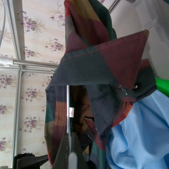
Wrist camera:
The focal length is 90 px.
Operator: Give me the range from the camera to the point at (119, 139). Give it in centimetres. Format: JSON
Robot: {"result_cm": 18.8}
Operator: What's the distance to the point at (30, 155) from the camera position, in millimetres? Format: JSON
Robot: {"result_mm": 235}
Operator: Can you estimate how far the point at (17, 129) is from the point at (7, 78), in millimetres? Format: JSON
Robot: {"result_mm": 396}
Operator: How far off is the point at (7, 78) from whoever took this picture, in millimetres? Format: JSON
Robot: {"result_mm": 707}
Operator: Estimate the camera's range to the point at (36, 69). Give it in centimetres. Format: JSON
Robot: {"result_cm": 81.6}
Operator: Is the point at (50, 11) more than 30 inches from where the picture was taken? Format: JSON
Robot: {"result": false}
